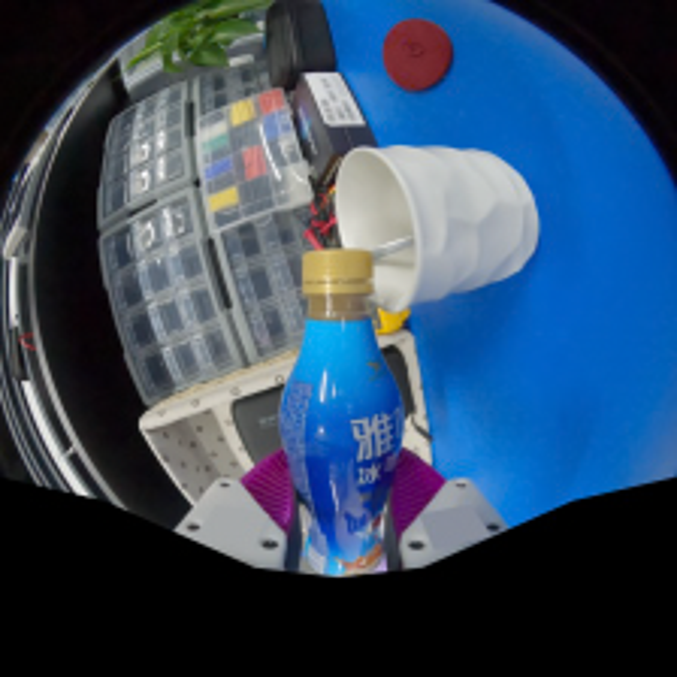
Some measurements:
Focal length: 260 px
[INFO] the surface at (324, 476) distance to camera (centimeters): 8.7
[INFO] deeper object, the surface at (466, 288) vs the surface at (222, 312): surface at (222, 312)
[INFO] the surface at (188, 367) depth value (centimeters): 31.9
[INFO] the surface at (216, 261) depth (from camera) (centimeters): 31.3
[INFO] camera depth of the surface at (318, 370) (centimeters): 8.8
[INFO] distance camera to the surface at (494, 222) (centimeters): 9.2
